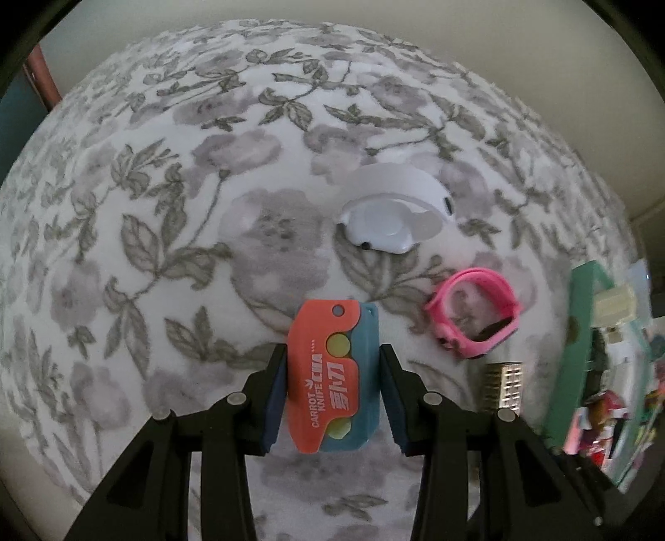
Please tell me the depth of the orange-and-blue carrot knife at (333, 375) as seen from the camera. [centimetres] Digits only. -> 10
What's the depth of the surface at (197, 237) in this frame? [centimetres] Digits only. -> 14
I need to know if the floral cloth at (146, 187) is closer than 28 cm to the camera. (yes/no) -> Yes
